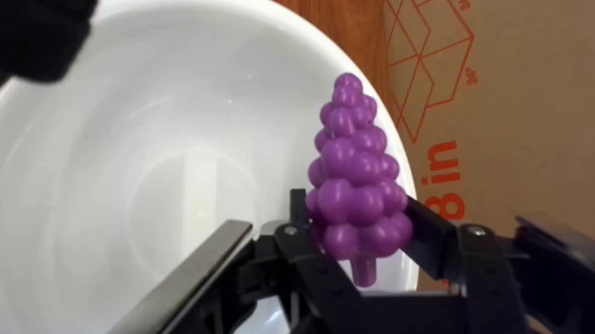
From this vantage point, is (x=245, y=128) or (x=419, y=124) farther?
(x=419, y=124)

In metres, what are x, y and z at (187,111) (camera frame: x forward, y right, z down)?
(0.226, -0.069, -0.034)

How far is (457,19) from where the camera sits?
29.9 centimetres

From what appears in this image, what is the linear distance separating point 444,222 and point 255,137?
0.140 meters

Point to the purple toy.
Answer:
(351, 155)

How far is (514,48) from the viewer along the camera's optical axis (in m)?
0.262

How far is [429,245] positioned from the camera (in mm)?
146

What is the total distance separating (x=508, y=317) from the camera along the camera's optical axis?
0.252 ft

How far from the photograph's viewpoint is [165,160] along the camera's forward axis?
0.217 meters

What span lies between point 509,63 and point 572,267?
20.0cm

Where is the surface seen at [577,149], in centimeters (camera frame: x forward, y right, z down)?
(23.2, 17.6, -1.1)

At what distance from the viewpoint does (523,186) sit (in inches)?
10.13

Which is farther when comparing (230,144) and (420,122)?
(420,122)

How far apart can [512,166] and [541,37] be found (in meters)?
0.089

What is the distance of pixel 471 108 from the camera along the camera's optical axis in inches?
11.39

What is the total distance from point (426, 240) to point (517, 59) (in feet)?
0.610

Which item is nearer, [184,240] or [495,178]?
[184,240]

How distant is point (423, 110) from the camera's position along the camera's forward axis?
0.326 meters
